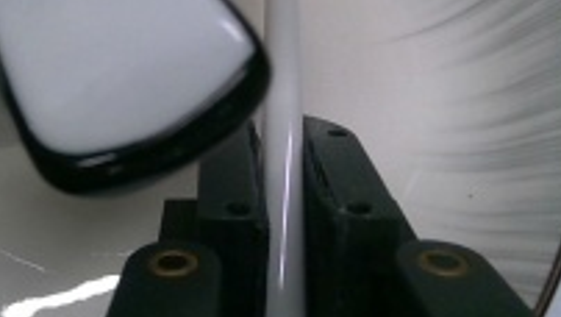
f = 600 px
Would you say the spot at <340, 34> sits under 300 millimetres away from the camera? yes
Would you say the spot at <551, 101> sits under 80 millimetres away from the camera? no
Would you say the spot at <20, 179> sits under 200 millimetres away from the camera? yes
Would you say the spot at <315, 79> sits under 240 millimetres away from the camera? yes
